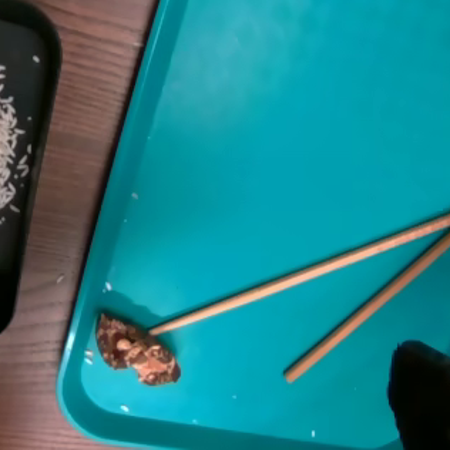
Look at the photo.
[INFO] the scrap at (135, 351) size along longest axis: 6.3 centimetres
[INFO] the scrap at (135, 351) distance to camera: 29.7 centimetres
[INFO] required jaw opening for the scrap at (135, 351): 2.4 centimetres
